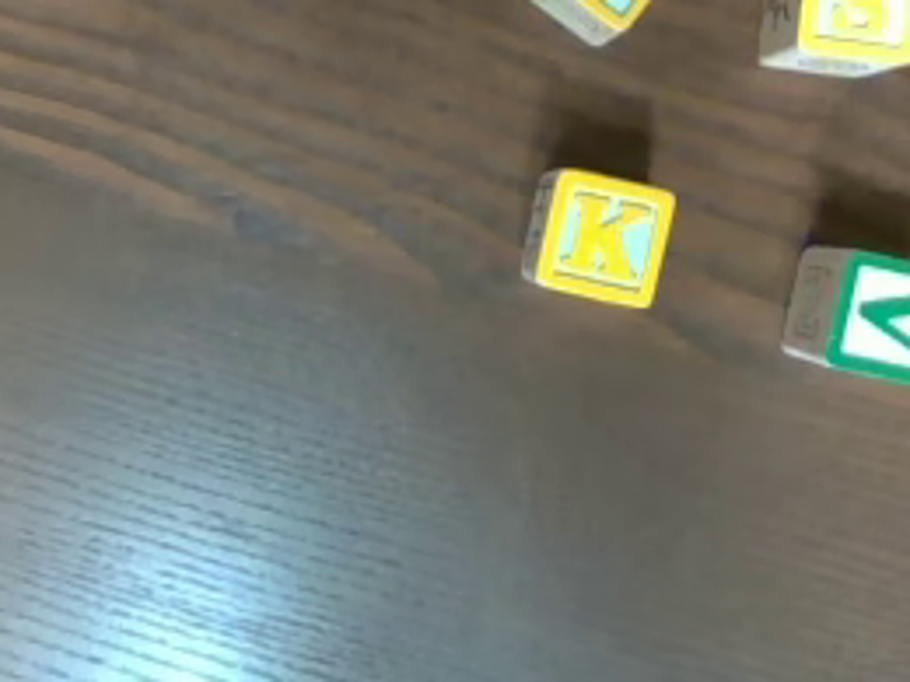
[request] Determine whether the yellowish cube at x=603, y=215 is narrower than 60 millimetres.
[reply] Yes.
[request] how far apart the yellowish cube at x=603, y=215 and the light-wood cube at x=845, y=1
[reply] Approximately 80 millimetres.
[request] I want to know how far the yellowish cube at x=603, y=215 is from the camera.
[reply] Approximately 285 millimetres.
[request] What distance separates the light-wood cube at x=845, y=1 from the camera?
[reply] Approximately 283 millimetres.
